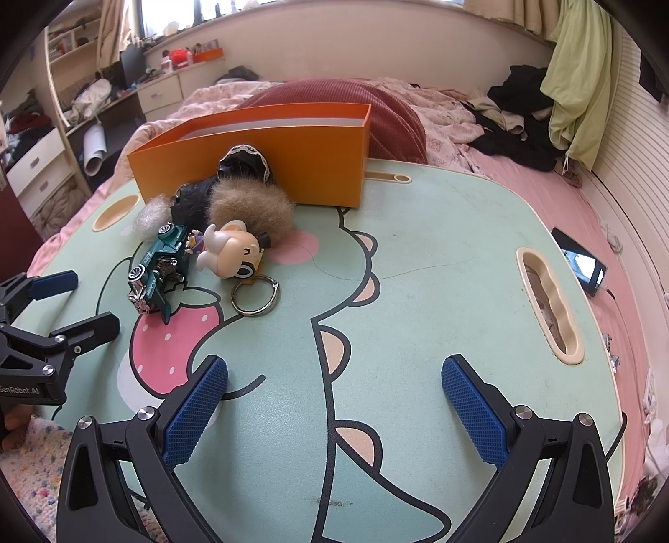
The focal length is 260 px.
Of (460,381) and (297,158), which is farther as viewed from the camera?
(297,158)

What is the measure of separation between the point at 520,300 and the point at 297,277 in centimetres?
14.8

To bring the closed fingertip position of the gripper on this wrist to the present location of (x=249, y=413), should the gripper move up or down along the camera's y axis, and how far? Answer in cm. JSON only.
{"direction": "down", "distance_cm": 2.1}

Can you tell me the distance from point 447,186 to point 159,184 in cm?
29.5

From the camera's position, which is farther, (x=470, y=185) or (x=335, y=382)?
(x=470, y=185)

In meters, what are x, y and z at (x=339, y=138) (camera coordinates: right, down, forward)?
(0.004, -0.099, 0.156)

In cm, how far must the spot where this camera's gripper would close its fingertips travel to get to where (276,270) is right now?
6.5

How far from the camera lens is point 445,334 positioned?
12.7cm

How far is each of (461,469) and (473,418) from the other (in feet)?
0.105

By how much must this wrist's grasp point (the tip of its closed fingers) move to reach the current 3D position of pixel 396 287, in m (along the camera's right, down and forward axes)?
(0.035, -0.034, 0.019)

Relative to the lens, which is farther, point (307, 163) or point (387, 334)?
point (307, 163)

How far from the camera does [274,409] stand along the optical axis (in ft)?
0.333

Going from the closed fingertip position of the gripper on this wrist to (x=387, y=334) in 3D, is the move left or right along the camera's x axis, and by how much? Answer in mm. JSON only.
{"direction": "right", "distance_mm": 26}

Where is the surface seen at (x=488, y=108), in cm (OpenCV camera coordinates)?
(69.9, -79.6, 80.8)

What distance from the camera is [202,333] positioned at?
4.99 inches

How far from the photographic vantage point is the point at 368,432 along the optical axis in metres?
0.095

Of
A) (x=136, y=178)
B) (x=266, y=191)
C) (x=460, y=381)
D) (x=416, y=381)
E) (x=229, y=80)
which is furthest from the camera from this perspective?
(x=229, y=80)

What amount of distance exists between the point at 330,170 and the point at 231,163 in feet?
0.232

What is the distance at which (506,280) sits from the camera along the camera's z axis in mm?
152

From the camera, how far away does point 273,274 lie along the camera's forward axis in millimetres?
155

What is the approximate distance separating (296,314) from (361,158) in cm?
11.5

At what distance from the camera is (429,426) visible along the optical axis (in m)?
0.095

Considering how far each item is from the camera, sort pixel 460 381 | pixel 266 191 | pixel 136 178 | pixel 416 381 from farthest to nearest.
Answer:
pixel 136 178, pixel 266 191, pixel 416 381, pixel 460 381

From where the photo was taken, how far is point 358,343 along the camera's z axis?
12.4cm

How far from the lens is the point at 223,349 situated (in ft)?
0.397

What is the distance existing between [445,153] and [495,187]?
1.221 feet

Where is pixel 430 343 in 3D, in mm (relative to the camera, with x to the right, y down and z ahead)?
(49, 31, 123)
